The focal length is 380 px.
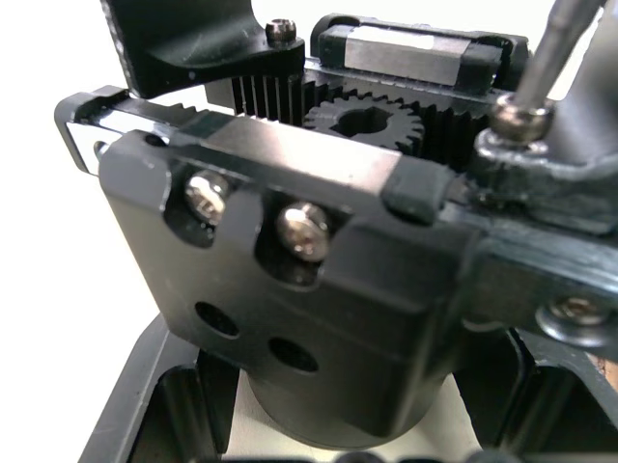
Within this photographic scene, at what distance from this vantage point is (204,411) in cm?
6.8

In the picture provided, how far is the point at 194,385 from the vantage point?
0.065 meters

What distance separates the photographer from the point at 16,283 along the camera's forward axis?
103mm

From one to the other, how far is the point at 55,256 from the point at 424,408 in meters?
0.106

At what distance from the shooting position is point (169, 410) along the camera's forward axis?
0.063 meters

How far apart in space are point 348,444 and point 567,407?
43 mm

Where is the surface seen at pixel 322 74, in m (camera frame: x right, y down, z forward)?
(0.002, -0.028, 0.069)

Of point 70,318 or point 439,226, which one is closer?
point 439,226

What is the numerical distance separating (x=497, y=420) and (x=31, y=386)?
98 millimetres

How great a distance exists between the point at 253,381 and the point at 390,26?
78 mm

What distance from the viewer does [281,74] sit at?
0.068 metres

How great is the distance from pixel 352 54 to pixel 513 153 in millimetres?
36

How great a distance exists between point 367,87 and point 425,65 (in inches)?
0.41

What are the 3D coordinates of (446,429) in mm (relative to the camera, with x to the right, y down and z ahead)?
(28, 41, 77)

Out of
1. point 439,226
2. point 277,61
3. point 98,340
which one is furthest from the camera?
point 98,340

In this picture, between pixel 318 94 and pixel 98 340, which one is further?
pixel 98 340

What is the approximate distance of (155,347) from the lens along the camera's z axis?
6.5 cm

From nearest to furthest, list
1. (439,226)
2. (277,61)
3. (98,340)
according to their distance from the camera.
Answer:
(439,226) → (277,61) → (98,340)

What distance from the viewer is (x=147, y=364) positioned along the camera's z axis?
0.207 ft

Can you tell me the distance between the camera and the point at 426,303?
42mm

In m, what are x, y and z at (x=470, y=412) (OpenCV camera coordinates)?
(0.034, 0.039, 0.080)

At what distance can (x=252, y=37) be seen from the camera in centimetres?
6.7

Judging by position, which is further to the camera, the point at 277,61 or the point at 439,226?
the point at 277,61
